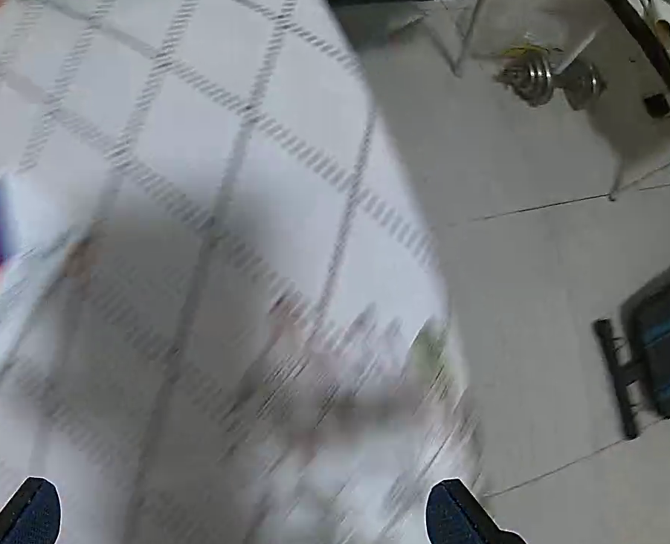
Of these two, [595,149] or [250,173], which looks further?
[595,149]

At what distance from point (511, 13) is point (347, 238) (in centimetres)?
100.9

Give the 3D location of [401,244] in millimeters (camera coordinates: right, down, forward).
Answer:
(29, -13, 201)

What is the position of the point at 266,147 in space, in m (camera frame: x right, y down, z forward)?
(-0.029, -0.057, 0.202)

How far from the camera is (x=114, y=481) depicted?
17.2 cm

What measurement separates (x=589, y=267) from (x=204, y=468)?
1072 millimetres

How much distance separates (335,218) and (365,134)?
0.144 feet

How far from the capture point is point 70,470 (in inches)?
6.74

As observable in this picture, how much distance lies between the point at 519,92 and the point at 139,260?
112.6 centimetres

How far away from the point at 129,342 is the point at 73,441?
0.180ft

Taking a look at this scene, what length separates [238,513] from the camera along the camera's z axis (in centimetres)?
17.5

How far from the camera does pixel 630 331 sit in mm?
965

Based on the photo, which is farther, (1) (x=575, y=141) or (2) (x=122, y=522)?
(1) (x=575, y=141)

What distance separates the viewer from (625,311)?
99.2 centimetres

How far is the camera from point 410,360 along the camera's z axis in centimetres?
19.2

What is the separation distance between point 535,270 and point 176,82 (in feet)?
3.102

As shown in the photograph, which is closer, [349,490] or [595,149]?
[349,490]

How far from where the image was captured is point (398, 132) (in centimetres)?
99.6

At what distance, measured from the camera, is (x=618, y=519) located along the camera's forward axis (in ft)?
2.981

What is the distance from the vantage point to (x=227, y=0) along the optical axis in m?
0.216

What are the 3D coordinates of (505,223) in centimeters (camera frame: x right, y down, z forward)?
(38.7, -12.0, 99.2)
